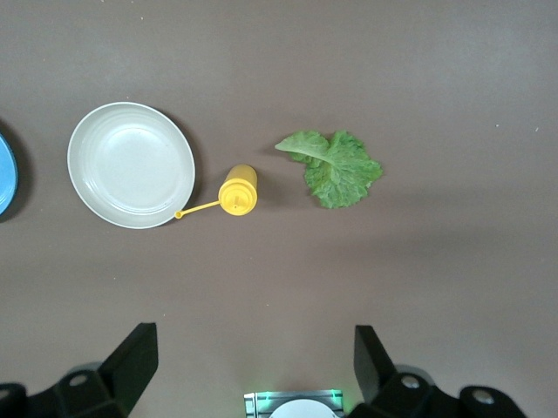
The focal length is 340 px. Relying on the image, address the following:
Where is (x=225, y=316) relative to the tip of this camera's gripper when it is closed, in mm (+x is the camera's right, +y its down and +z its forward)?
(-93, 137, 461)

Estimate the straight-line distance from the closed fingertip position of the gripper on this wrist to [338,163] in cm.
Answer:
40.0

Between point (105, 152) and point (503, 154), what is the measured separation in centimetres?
64.4

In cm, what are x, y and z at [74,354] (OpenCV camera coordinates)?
(-39.9, 27.9, 64.5)

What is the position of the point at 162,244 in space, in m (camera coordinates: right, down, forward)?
(-0.206, 0.059, 0.585)

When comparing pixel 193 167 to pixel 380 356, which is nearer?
pixel 380 356

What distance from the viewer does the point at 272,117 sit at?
52.8 centimetres

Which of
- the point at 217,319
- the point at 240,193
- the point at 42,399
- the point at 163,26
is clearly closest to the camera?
the point at 42,399

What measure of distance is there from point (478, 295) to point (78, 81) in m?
0.769

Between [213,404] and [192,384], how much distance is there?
6.3 cm

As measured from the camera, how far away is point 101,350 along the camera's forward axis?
64.3cm

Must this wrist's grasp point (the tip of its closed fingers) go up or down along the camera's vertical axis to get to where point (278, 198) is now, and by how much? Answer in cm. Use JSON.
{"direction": "up", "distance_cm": 8.0}

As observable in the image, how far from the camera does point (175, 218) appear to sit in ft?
1.876

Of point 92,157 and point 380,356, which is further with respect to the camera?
point 92,157

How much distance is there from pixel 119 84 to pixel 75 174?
0.158 meters

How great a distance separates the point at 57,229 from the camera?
57.6cm

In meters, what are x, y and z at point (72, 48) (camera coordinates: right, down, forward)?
(-0.311, -0.243, 0.499)

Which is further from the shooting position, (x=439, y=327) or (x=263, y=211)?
(x=439, y=327)

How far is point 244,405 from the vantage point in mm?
681

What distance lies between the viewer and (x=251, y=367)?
0.656 meters

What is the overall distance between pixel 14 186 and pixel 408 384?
642 millimetres

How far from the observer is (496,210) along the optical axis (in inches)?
22.49

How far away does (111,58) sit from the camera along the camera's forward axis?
0.503 metres

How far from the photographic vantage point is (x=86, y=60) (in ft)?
1.653

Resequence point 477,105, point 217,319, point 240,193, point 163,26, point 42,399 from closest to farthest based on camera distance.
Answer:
point 42,399
point 240,193
point 163,26
point 477,105
point 217,319

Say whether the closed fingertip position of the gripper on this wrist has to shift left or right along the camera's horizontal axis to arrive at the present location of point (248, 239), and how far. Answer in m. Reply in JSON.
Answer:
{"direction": "left", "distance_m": 0.046}

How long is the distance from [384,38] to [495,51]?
171 mm
